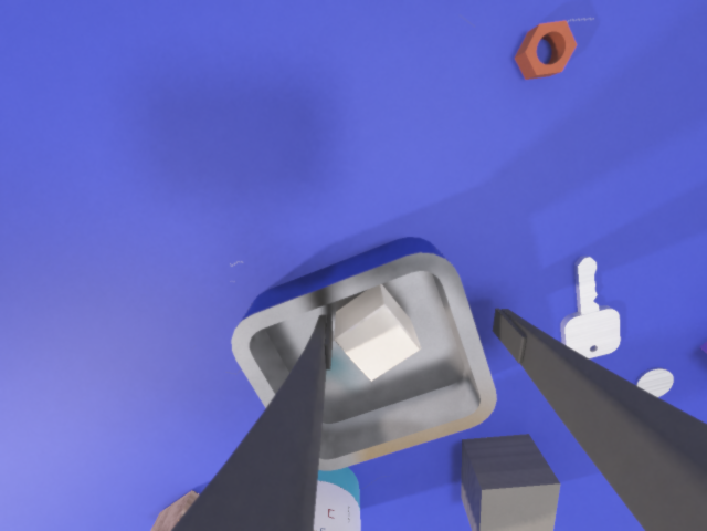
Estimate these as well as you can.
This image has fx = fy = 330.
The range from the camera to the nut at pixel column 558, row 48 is 122 mm.
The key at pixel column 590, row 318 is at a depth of 160 mm.
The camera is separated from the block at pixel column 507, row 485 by 162 mm.
